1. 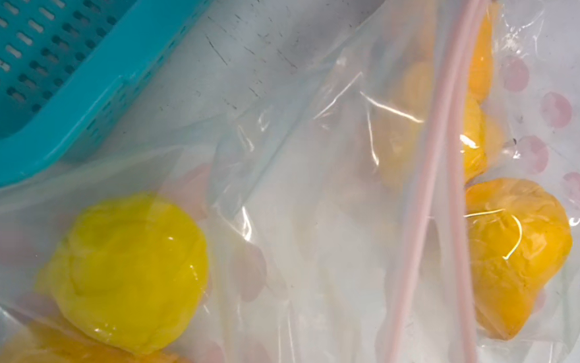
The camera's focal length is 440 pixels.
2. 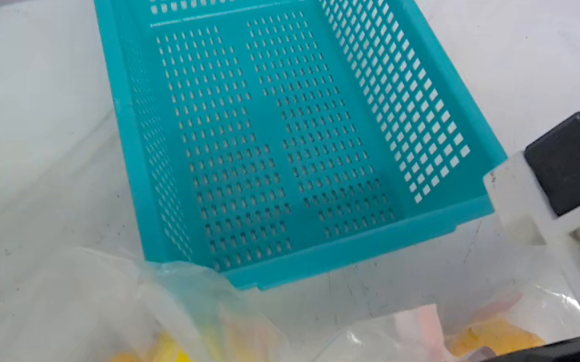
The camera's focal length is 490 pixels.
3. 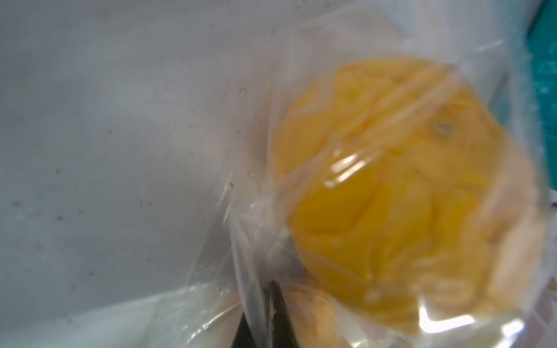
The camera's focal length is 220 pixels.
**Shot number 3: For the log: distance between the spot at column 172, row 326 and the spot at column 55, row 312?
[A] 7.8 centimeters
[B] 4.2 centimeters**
[B] 4.2 centimeters

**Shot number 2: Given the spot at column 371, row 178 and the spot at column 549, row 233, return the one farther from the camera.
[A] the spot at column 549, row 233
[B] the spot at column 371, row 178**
[B] the spot at column 371, row 178

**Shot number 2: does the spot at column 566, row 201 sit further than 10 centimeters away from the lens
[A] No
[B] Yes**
[B] Yes

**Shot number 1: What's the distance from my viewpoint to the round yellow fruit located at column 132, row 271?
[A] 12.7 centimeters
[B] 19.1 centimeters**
[B] 19.1 centimeters

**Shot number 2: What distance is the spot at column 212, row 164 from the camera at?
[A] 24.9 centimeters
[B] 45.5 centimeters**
[B] 45.5 centimeters

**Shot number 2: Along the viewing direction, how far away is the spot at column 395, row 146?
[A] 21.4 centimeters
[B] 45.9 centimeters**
[B] 45.9 centimeters

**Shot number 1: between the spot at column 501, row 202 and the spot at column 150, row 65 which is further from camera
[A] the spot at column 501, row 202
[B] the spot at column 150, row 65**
[A] the spot at column 501, row 202

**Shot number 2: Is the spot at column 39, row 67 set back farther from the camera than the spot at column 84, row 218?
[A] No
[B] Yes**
[B] Yes

